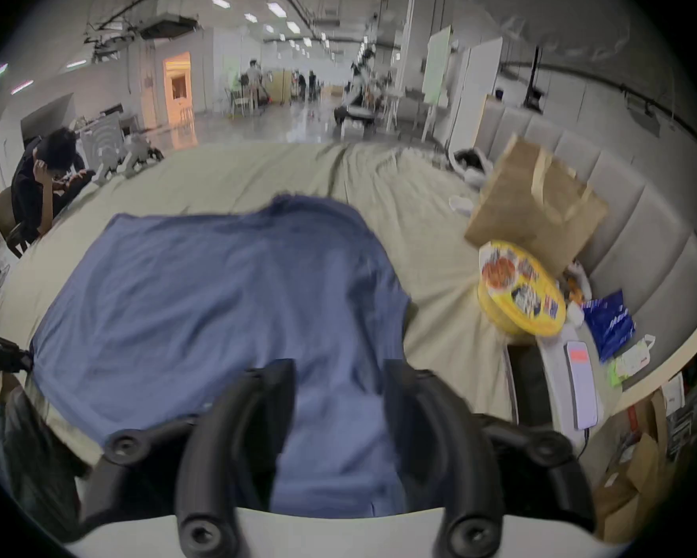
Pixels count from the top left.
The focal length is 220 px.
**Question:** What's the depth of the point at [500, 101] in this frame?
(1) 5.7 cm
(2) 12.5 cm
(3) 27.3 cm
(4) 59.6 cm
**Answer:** (4) 59.6 cm

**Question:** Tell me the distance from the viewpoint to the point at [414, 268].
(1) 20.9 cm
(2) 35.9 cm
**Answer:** (2) 35.9 cm

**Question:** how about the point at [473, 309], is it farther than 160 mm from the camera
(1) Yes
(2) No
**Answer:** (1) Yes

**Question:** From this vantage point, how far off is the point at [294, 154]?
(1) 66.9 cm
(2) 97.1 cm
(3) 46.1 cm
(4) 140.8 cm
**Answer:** (1) 66.9 cm

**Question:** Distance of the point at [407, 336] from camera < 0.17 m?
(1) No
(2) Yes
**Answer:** (1) No

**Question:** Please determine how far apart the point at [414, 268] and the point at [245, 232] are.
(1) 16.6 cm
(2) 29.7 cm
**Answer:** (2) 29.7 cm

